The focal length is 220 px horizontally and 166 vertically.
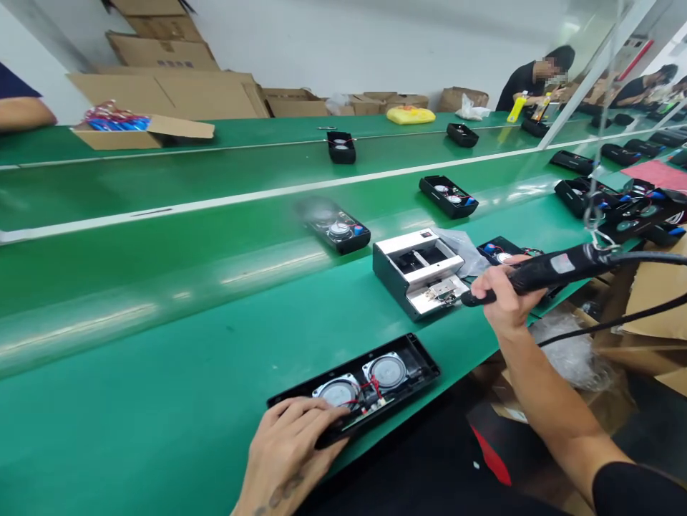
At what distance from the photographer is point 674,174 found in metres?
0.758

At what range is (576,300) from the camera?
0.760 meters

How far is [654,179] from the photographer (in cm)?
69.6

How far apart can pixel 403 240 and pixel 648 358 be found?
936 millimetres

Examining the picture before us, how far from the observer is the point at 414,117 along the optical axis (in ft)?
3.963

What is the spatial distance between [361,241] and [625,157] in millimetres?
1669

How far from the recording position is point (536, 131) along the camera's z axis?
1.220m

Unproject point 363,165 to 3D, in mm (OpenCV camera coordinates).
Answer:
(85, -521, 982)

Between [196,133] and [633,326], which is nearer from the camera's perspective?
[633,326]

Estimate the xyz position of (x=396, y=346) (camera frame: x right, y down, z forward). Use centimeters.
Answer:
(9.3, 21.2, 39.8)

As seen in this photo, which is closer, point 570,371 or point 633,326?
point 633,326

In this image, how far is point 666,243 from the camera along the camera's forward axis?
461 mm

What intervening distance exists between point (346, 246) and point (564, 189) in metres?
0.875

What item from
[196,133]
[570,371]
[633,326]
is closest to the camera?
[633,326]

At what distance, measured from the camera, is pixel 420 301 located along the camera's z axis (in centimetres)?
39.1

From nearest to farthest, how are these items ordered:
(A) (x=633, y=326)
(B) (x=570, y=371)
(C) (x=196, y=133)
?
(A) (x=633, y=326) → (B) (x=570, y=371) → (C) (x=196, y=133)

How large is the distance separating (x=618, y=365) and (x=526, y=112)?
7.568ft

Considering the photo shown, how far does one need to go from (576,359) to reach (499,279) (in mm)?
913

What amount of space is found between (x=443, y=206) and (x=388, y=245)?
38.9 centimetres

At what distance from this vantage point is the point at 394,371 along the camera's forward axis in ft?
1.145

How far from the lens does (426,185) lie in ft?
2.311

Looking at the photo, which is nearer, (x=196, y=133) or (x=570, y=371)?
(x=570, y=371)

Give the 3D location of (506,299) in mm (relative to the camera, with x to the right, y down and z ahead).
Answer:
(176, 62, 208)
